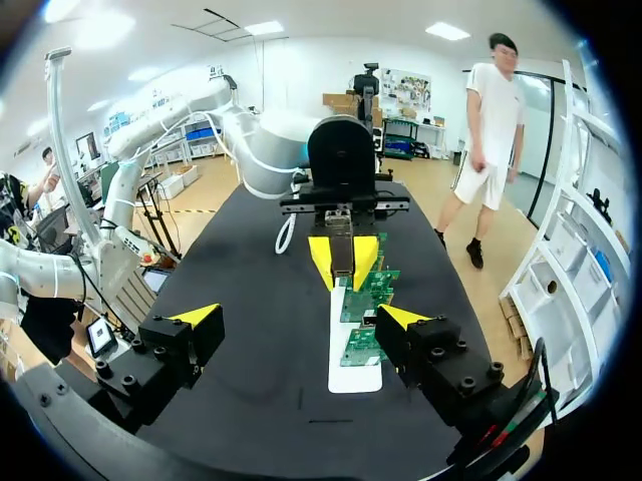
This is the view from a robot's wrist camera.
From where the picture was taken, the surface at (191, 202) is about 2.5 m away.
The surface at (308, 413) lies at roughly 0.2 m from the camera.
Straight-line distance, the surface at (208, 217) to the surface at (191, 202): 0.6 m.
